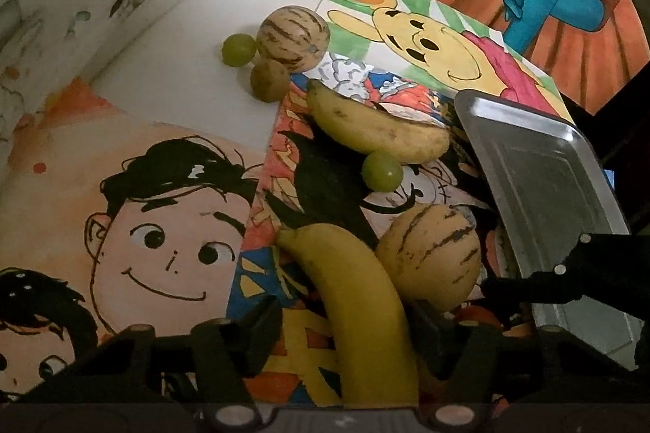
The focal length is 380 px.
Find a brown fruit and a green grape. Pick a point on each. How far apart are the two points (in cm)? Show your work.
Brown fruit: at (268, 81), depth: about 22.1 cm
Green grape: at (382, 172), depth: about 21.6 cm
Offset across the image: about 9.1 cm
Depth offset = 22.1 - 21.6 = 0.5 cm
Straight-line distance = sqrt(offset across the image^2 + depth offset^2) = sqrt(9.1^2 + 0.5^2) = 9.1 cm
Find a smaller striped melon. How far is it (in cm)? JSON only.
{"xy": [294, 38], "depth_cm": 22.7}
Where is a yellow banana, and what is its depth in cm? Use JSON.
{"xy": [362, 311], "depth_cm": 14.5}
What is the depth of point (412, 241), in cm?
16.2
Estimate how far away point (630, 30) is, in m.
0.57
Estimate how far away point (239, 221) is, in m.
0.18
